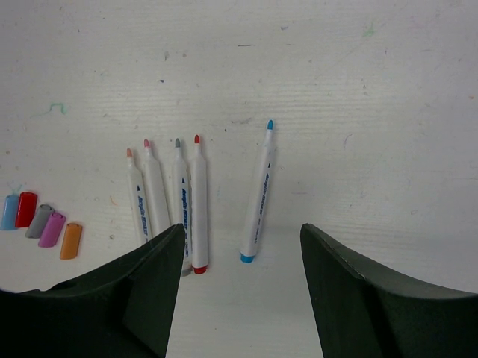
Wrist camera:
Checking the blue cap at x=12, y=201 against the white pen at x=258, y=198, the one nearer my gripper is the white pen.
The left/right gap between the gripper fingers and the orange cap at x=72, y=236 measures 149 mm to the left.
The approach-axis offset between the TCP and the orange cap at x=72, y=236 is 44 mm.
